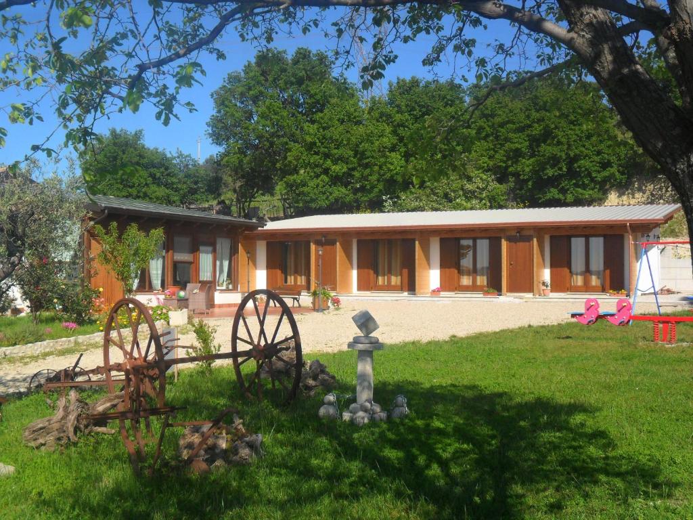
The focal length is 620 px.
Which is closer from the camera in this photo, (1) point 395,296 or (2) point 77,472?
(2) point 77,472

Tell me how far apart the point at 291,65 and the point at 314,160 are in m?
7.03

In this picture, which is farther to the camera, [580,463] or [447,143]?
[447,143]

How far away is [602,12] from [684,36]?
0.65m

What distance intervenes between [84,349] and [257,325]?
368 cm

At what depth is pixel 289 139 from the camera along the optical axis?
3966cm

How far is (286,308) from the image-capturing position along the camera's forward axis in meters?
6.41

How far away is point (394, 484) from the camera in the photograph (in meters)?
4.32

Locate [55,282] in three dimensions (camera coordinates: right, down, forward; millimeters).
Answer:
(-5963, 451, 12812)

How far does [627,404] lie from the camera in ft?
20.9

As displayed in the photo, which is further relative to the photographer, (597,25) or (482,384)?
(482,384)

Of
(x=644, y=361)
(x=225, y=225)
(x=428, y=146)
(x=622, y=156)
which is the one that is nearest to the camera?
(x=428, y=146)

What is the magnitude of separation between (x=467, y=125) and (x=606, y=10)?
2580mm

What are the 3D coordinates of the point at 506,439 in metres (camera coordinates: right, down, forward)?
(1.36, 1.53, 5.31)

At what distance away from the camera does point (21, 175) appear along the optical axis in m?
11.7

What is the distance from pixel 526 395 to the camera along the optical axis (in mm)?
6887

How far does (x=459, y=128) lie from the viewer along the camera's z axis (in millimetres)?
6348

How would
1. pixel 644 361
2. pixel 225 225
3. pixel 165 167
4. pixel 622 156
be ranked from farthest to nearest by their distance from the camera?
1. pixel 165 167
2. pixel 622 156
3. pixel 225 225
4. pixel 644 361

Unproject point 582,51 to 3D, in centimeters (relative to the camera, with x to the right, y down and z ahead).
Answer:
(140, -124, 371)

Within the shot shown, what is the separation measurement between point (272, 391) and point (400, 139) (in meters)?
34.8

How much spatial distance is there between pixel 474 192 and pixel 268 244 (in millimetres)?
16275

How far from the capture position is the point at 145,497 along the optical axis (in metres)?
4.07

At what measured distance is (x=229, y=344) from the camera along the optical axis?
11.3 metres
